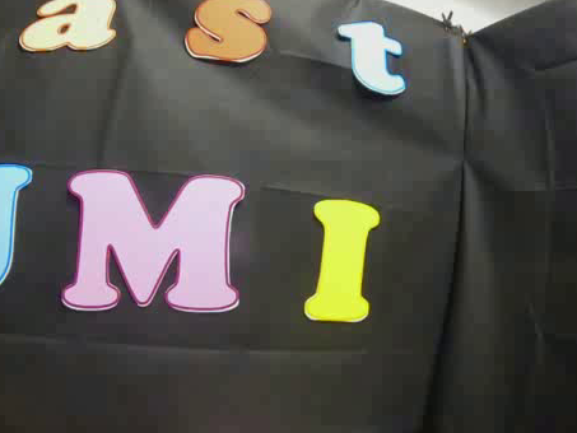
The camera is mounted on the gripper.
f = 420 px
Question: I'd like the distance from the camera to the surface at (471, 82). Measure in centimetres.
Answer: approximately 112.1 centimetres

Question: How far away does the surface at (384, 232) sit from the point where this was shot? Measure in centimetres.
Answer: approximately 96.1 centimetres

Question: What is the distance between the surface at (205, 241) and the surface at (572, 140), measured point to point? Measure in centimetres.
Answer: approximately 86.9 centimetres

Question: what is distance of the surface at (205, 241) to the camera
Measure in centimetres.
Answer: approximately 83.9 centimetres

